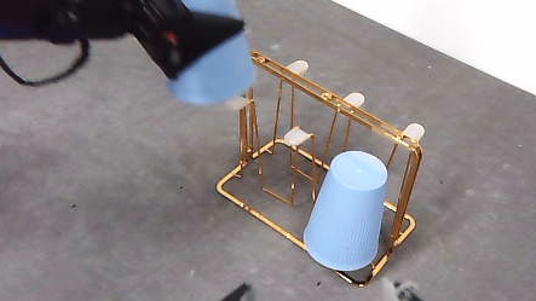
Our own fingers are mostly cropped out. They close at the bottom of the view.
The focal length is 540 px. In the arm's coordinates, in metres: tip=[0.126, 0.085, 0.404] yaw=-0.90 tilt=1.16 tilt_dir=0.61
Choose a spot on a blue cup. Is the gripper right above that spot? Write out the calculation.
Blue cup: pixel (346, 218)
Where the gripper would land: below the picture
Error right in the picture ≈ 0.055 m
Error up in the picture ≈ 0.274 m
Picture right, in the arm's axes = (cos(yaw), sin(yaw)) = (cos(-0.90), sin(-0.90)) = (0.622, -0.783)
Picture up, in the arm's axes = (-sin(yaw), cos(yaw)) = (0.783, 0.622)
Move = error right · picture right + error up · picture up = 0.055 · (0.622, -0.783) + 0.274 · (0.783, 0.622) = (0.249, 0.127) m
Target = tip + move = (0.126, 0.085) + (0.249, 0.127) = (0.375, 0.212) m
Length of the move = √(0.249² + 0.127²) = 0.280 m
Lined up (within 0.02 m)? 0.280 ≥ 0.02, so no
